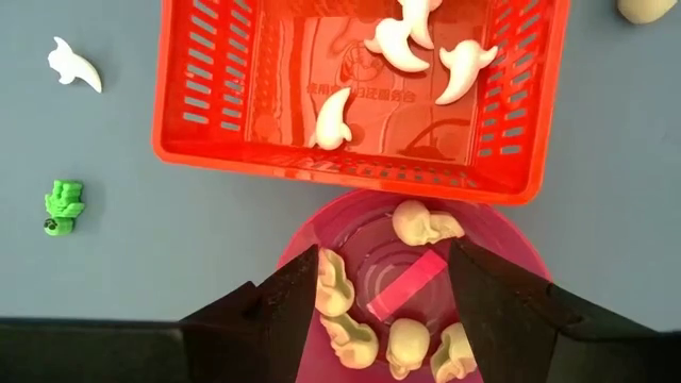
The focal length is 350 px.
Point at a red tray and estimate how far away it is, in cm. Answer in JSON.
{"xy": [213, 96], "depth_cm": 17.0}
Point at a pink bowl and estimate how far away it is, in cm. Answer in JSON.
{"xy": [500, 230], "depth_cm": 16.0}
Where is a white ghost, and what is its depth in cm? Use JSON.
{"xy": [73, 64], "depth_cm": 21.1}
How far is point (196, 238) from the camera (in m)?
0.213
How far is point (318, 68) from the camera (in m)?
0.191
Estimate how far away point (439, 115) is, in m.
0.181
